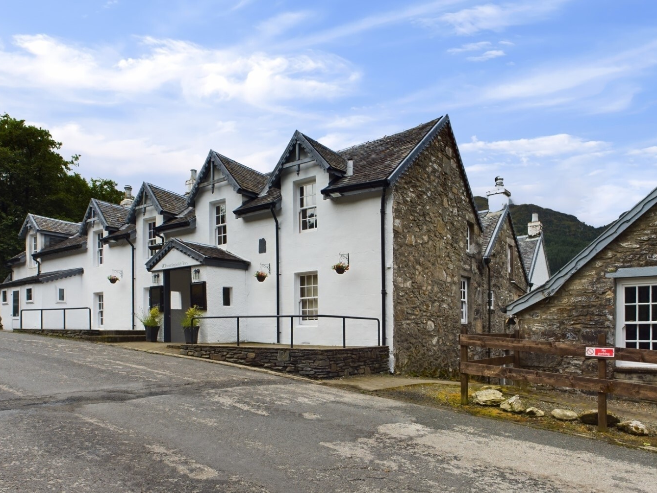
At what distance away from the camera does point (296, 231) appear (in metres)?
17.9

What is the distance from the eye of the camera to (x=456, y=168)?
19870mm

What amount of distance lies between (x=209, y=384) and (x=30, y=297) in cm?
2201

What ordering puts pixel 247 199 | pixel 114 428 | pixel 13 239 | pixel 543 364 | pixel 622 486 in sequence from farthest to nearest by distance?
pixel 13 239 → pixel 247 199 → pixel 543 364 → pixel 114 428 → pixel 622 486

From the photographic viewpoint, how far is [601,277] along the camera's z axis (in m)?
11.6

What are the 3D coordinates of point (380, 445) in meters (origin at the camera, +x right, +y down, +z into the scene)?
(0.68, 2.57, 7.00)

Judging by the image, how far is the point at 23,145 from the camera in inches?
1681

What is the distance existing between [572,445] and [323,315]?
7.61m

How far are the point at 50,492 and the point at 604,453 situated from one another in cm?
656

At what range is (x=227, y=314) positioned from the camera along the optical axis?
1848cm

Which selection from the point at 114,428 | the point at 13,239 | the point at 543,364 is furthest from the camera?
the point at 13,239

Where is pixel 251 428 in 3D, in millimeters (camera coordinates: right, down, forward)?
(-1069, 2535, 7533)

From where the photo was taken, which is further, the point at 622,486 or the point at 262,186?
the point at 262,186

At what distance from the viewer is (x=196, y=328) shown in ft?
58.6

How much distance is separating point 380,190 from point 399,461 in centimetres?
1023

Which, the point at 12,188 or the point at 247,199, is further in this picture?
the point at 12,188

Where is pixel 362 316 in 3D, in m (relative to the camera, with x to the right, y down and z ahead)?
(0.98, 2.03, 15.75)

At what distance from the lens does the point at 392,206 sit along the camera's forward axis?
15660mm

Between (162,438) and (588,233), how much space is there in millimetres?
80959

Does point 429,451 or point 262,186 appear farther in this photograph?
point 262,186

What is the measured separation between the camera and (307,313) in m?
17.4

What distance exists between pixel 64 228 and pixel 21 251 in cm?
721

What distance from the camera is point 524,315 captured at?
1261 cm
